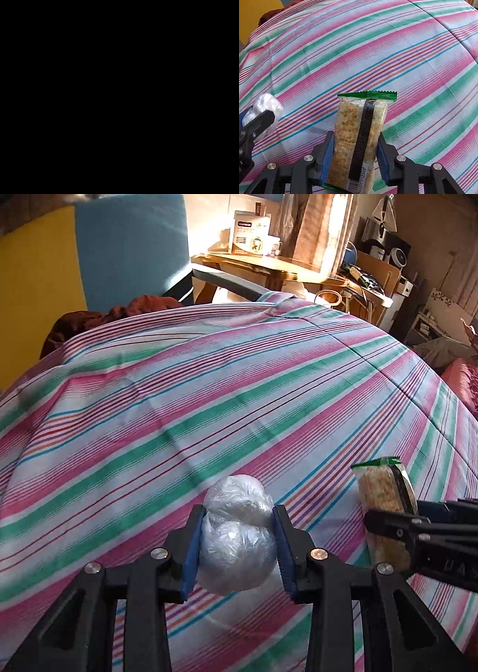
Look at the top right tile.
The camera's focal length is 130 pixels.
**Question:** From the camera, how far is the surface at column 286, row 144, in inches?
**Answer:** 5.9

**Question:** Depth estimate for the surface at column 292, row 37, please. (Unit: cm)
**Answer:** 23.7

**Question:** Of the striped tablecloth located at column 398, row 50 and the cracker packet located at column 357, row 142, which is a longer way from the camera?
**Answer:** striped tablecloth

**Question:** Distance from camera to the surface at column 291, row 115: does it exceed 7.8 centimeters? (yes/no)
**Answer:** yes

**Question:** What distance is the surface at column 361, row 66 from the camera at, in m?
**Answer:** 0.174

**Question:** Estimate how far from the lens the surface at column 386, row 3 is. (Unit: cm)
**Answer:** 22.7

